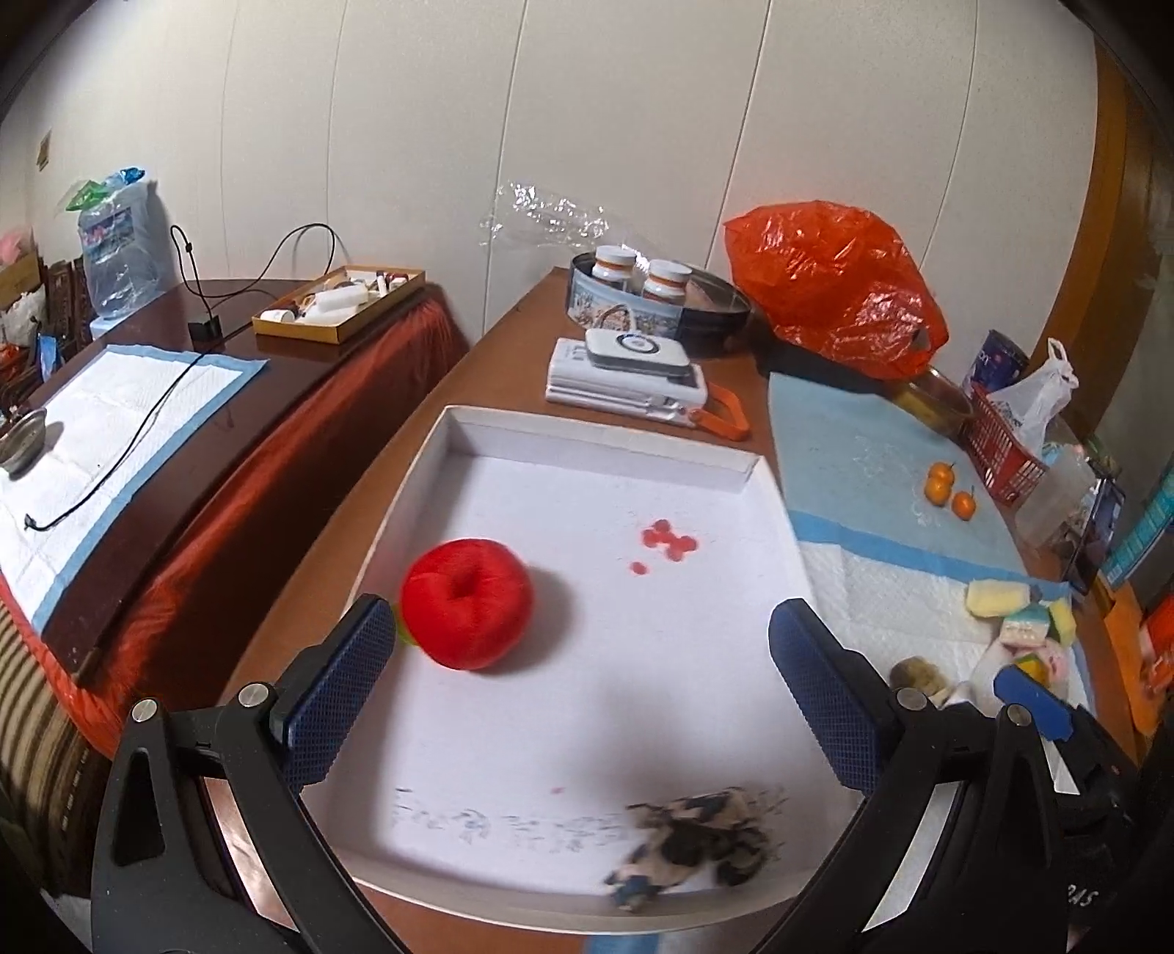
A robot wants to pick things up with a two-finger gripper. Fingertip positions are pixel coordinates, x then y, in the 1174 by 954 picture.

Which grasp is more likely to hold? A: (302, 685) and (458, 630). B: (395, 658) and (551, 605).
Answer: B

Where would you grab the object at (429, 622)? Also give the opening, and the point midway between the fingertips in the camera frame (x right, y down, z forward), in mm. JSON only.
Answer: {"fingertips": [[384, 617], [552, 611]], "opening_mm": 90, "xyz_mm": [-59, 71, 224]}

